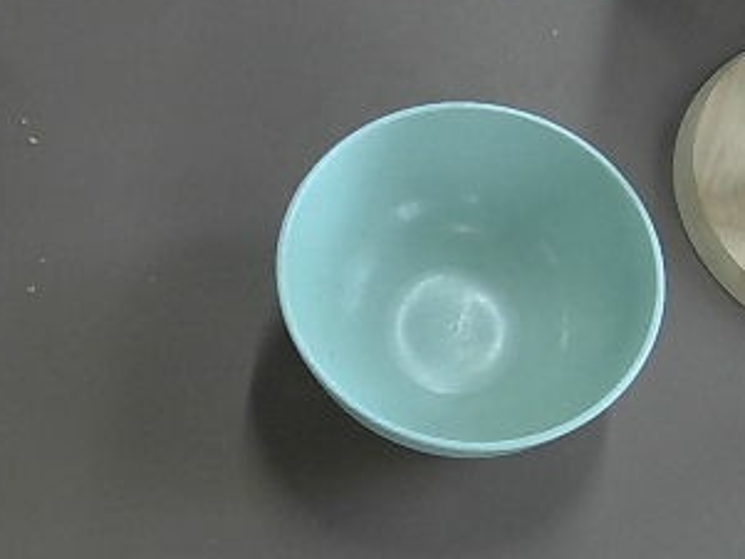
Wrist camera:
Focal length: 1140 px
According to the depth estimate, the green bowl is 44.1 centimetres from the camera.
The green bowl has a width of 13.2 centimetres.
